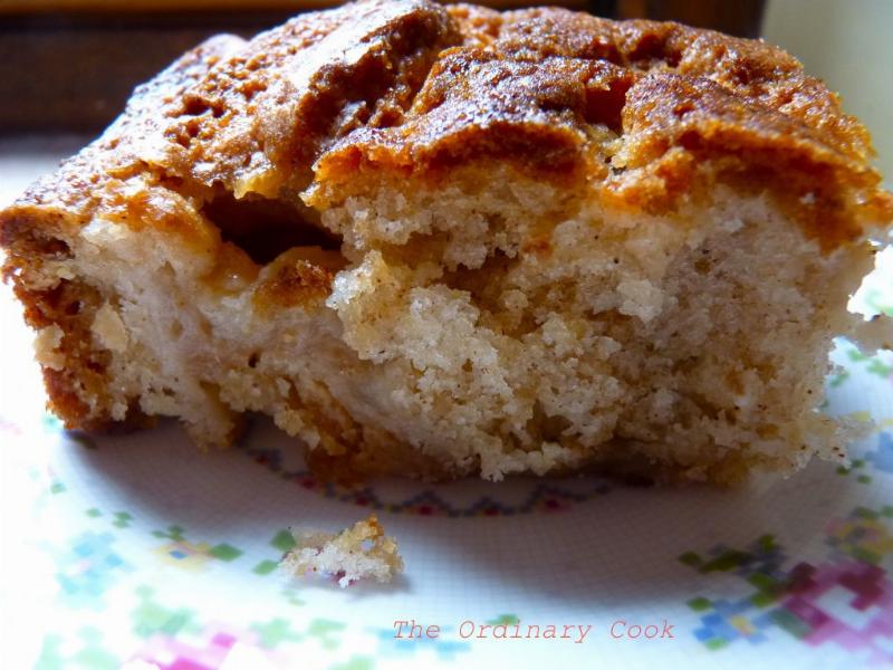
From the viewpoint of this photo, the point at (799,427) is 0.142 m away.
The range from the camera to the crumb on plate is 0.138 m.
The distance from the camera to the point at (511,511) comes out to 0.147 m.
